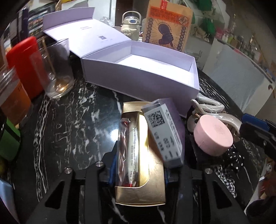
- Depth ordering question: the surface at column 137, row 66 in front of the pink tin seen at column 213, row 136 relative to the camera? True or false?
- False
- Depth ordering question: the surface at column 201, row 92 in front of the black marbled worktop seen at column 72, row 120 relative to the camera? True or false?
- False
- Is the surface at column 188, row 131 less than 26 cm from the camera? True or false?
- True
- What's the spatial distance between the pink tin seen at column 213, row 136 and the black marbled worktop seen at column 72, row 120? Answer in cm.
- 18.5 cm
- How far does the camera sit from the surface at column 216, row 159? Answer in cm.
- 8.4 cm
